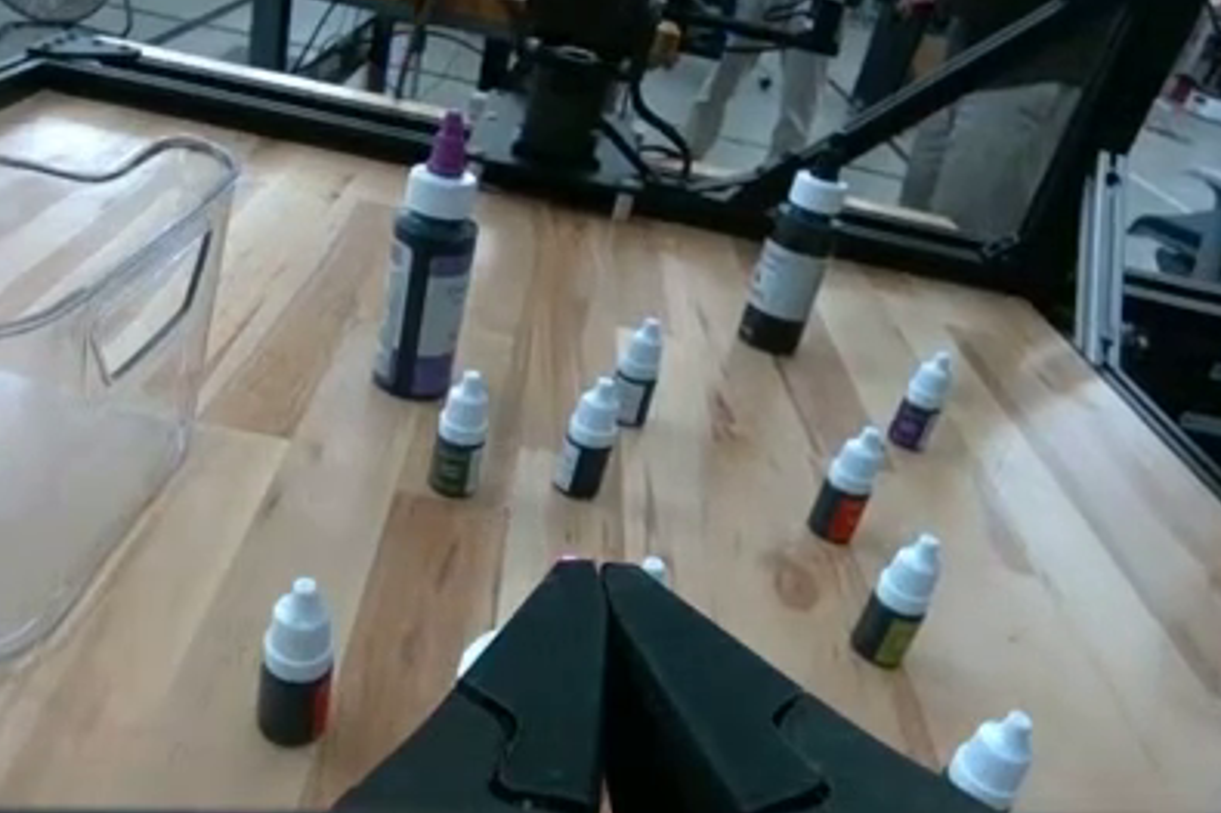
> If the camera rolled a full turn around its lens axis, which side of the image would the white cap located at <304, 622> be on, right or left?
left
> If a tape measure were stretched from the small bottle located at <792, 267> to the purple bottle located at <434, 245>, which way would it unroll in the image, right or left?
left
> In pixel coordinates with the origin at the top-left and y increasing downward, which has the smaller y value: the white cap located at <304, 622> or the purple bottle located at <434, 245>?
the purple bottle
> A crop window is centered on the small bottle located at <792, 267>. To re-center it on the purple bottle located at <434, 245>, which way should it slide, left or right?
left
